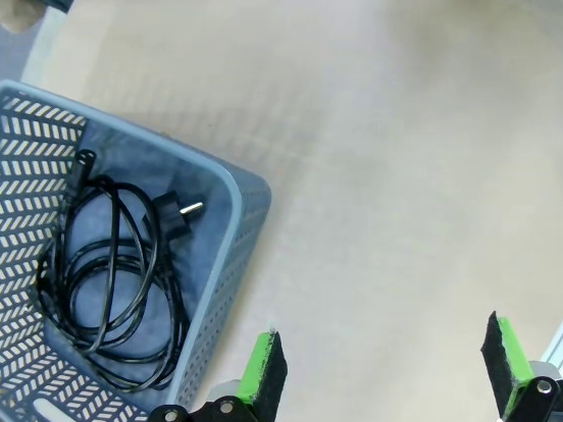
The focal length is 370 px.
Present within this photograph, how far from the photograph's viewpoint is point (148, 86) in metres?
0.32

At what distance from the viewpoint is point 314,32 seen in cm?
28.6

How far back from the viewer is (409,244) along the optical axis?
0.941ft

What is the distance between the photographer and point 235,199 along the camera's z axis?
0.584ft

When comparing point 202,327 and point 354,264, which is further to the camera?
point 354,264

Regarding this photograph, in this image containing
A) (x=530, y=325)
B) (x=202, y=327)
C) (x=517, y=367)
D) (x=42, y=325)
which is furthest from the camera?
(x=42, y=325)

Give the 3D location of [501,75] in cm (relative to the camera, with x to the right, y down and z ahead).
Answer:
(18.6, -11.8, 26.2)

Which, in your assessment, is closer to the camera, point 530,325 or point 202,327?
point 202,327

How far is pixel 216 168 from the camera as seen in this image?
6.99 inches

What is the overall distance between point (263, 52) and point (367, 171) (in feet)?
0.44

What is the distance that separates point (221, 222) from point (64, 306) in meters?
0.20

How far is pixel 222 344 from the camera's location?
0.32 m

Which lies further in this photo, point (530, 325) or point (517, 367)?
point (530, 325)

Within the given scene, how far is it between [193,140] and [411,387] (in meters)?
0.30

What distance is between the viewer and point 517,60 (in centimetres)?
25.8

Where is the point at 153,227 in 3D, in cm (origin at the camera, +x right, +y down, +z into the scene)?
(-10.0, 1.3, 27.8)

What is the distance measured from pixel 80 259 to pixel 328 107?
0.28 m

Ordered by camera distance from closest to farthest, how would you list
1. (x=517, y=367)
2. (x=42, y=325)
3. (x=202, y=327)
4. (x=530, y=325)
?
(x=517, y=367)
(x=202, y=327)
(x=530, y=325)
(x=42, y=325)

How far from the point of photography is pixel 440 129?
0.28 metres

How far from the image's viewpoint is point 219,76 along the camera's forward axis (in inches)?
11.93

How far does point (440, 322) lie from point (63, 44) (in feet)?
1.54

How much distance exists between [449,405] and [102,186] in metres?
0.38

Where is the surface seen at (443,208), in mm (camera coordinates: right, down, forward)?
(131, -3, 280)
